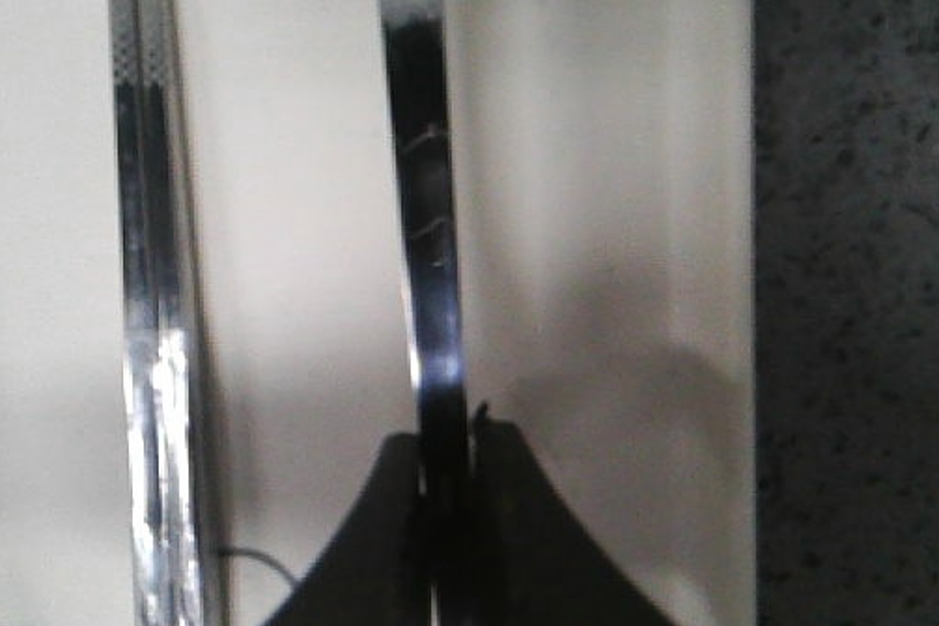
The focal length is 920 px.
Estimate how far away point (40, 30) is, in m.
0.14
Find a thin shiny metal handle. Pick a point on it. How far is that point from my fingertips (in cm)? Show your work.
Where the fingertips would meet: at (460, 500), depth ≈ 11.7 cm
Thin shiny metal handle: at (178, 615), depth ≈ 14.1 cm
Ahead = object depth − fingertip depth = 14.1 − 11.7 = 2.4 cm
Right of the fingertips ≈ -4.2 cm
Down from the fingertips ≈ 2.4 cm
Total distance = √(ahead² + right² + down²) = √(2.4² + (-4.2)² + 2.4²) = 5.4 cm
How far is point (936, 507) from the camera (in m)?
0.13
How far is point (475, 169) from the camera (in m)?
0.13
